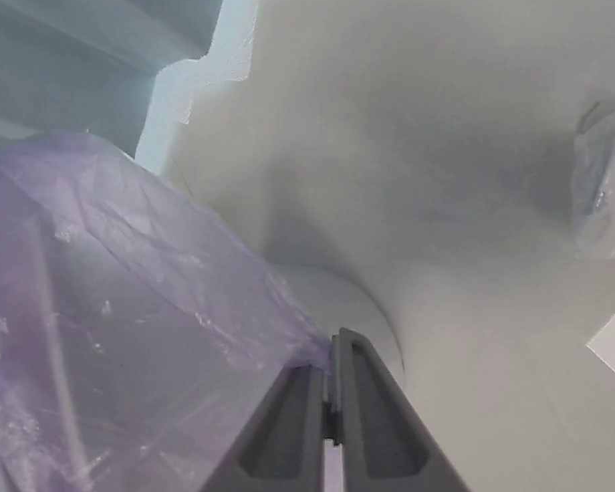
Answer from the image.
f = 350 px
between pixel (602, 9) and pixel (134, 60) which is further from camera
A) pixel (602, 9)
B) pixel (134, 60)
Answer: B
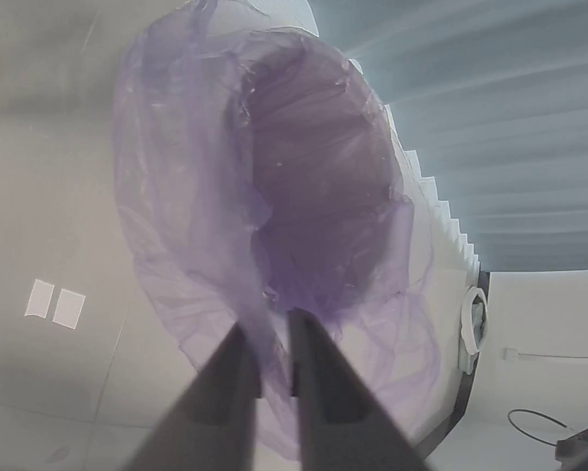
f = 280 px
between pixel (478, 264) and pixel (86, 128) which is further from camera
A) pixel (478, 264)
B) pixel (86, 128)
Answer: A
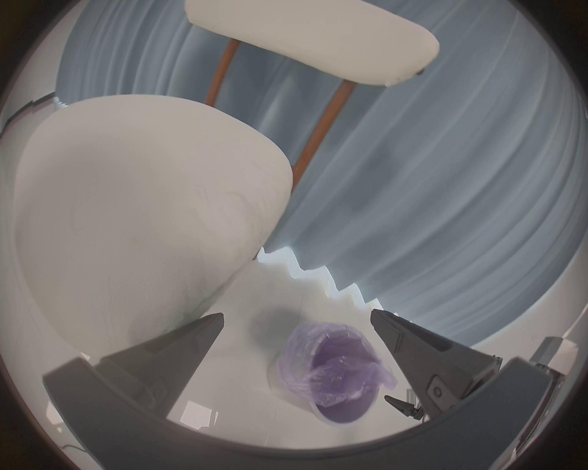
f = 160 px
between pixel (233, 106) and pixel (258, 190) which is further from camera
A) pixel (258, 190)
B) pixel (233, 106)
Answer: B
